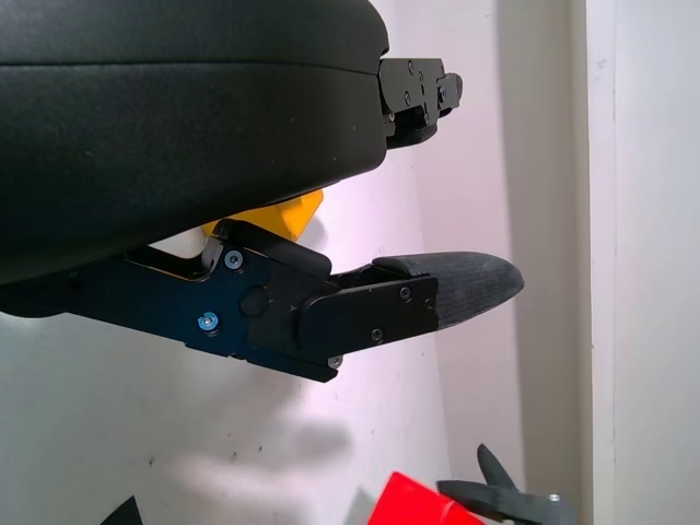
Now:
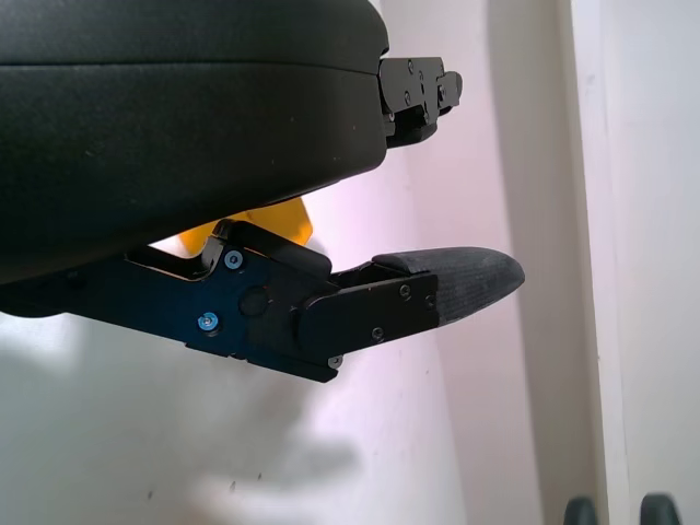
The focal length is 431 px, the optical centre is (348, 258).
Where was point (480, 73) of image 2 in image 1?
[496, 51]
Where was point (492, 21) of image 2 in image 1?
out of view
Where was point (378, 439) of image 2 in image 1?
[377, 417]
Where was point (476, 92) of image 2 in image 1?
[490, 70]
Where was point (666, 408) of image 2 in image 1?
[662, 397]
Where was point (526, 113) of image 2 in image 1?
[541, 94]
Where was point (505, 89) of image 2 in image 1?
[521, 68]
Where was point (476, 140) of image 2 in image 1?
[487, 120]
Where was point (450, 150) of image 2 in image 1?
[460, 129]
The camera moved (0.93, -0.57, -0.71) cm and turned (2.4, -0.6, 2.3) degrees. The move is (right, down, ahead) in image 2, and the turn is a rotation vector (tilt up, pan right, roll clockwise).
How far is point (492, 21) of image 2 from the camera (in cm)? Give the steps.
In image 1: out of view, so can't triangulate
Depth ~ 47.1 cm
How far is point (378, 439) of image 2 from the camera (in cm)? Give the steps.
In image 1: (377, 417)
Lens distortion: small
Corrected for the turn = (377, 417) rotated by (-2.4, 0.6, -2.3) degrees = (389, 437)
Shift in x = 389 - 378 = 11 px
Pixels from centre = 389 - 348 = 41 px
Depth = (focal length * move right - pixels from centre * move ahead) / shift = (431 * 0.93 - 41 * (-0.71)) / 11 = (400.83 - (-29.11)) / 11 = 429.94 / 11 = 39.1 cm
